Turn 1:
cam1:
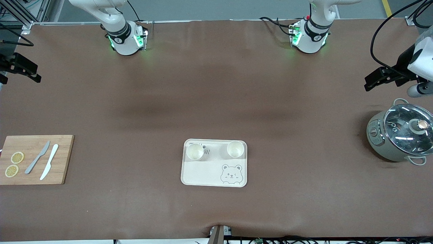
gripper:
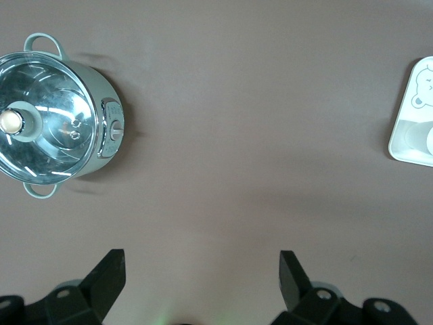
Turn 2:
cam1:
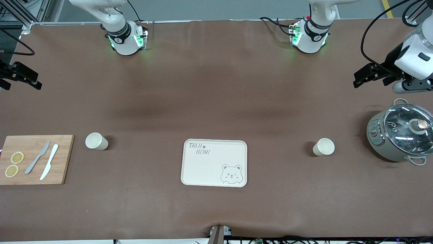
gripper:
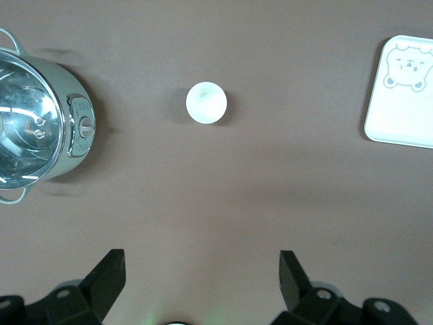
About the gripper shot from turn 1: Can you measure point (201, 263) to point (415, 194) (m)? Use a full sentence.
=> Taking depth into account, point (201, 263) and point (415, 194) are 0.533 metres apart.
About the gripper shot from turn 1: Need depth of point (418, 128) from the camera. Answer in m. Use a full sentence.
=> Seen from the camera, point (418, 128) lies at a depth of 0.542 metres.
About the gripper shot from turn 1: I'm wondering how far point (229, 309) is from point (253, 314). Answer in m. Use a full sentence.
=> As the crow flies, point (253, 314) to point (229, 309) is 0.065 metres.
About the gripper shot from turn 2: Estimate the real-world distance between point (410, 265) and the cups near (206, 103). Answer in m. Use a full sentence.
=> Point (410, 265) and the cups near (206, 103) are 0.644 metres apart.
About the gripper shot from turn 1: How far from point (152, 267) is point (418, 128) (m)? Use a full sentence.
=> The real-world distance between point (418, 128) and point (152, 267) is approximately 0.690 metres.
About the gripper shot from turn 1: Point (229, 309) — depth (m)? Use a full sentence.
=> Seen from the camera, point (229, 309) lies at a depth of 0.681 metres.
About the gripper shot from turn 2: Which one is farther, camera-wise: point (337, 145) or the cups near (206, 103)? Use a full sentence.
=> Ranking point (337, 145) and the cups near (206, 103) by depth, the farther comes out as point (337, 145).
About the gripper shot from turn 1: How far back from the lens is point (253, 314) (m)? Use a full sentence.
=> The camera sees point (253, 314) at a depth of 0.679 metres.
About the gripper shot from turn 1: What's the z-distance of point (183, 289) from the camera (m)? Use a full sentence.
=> Along the camera's viewing axis, point (183, 289) is 0.677 metres out.
